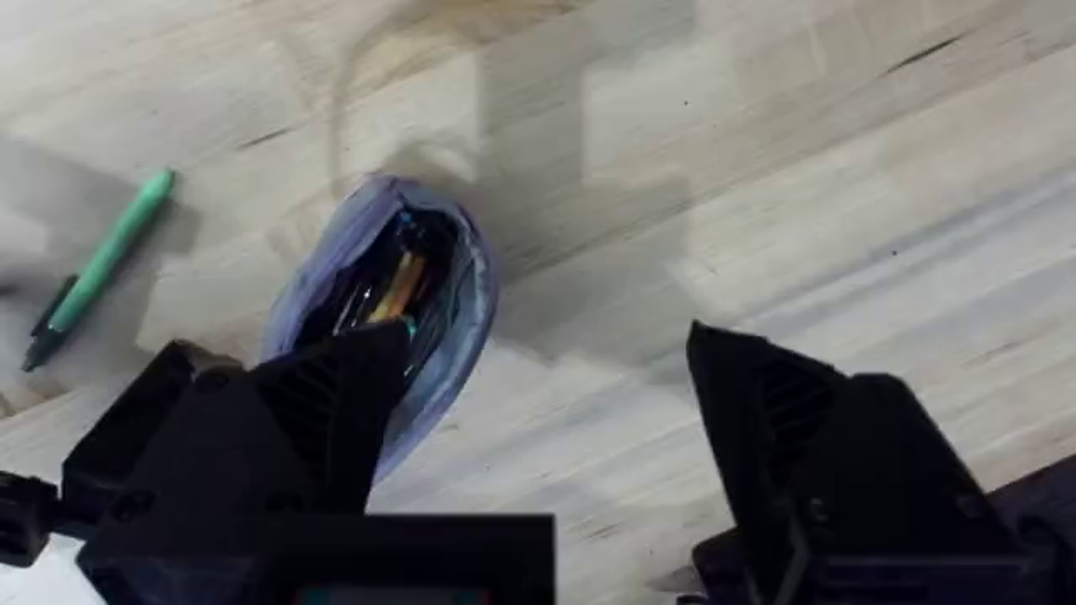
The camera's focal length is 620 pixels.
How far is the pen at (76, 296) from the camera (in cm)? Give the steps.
True size ≈ 14.6 cm
Endpoints: (21, 366), (175, 173)
Apparent size = sqrt((175 - 21)^2 + (366 - 173)^2) = 247 px
Depth = focal length * true size / apparent size = 620 * 14.6 / 247 = 36.6 cm
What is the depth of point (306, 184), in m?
0.359
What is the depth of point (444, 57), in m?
0.351
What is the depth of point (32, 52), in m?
0.323
